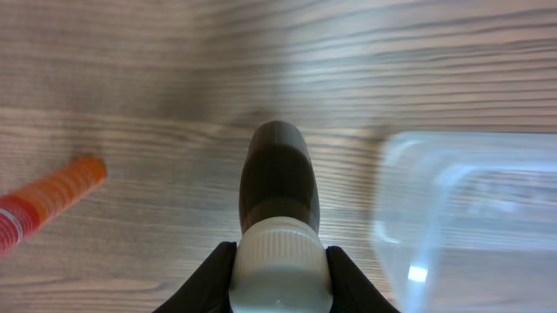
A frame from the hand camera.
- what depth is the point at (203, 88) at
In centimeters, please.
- About 21.6 centimeters
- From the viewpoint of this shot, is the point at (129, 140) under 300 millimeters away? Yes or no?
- Yes
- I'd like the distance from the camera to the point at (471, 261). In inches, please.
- About 10.9 inches
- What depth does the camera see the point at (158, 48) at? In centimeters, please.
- About 20.6 centimeters
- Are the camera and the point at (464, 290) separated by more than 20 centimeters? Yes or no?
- Yes
